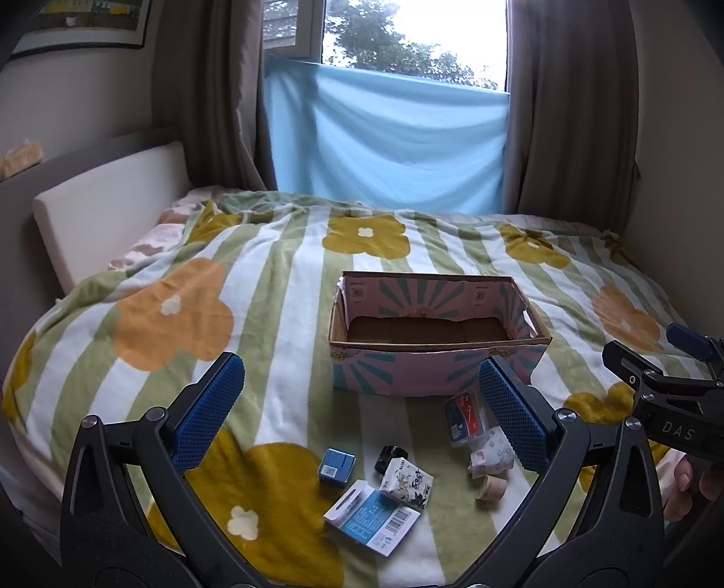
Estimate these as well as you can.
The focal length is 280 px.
Estimate the true distance between the blue-and-white carton at pixel (370, 515) and the blue box at pixel (336, 466). Measure in mm.
approximately 73 millimeters

Which is farther out, the spot at pixel (584, 153) or the empty pink cardboard box at pixel (435, 366)?
the spot at pixel (584, 153)

Quick one: depth of the white rolled sock at pixel (492, 454) in mm?
approximately 270 millimeters

